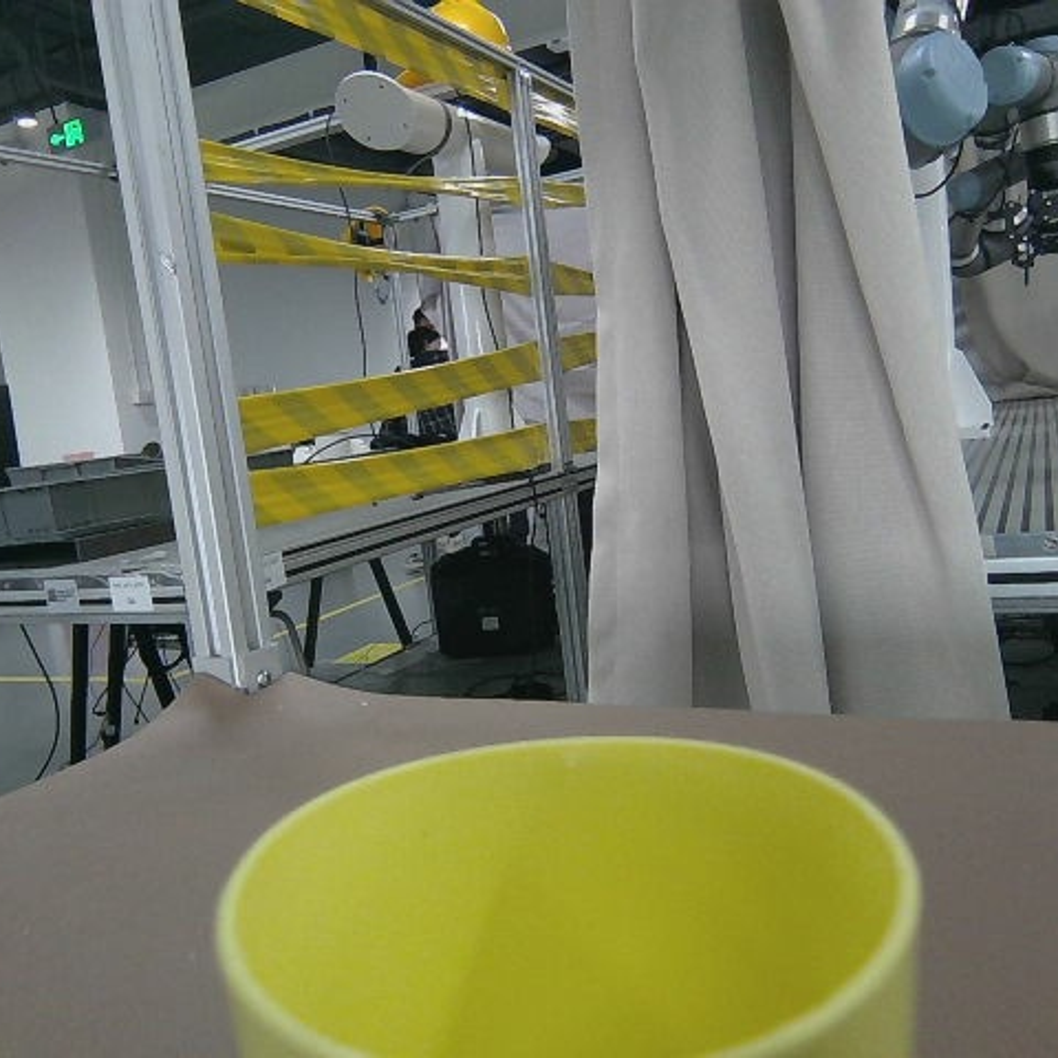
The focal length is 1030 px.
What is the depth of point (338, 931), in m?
0.14
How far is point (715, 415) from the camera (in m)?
0.90
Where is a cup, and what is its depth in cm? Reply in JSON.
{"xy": [565, 898], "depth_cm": 15.3}
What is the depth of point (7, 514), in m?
1.69
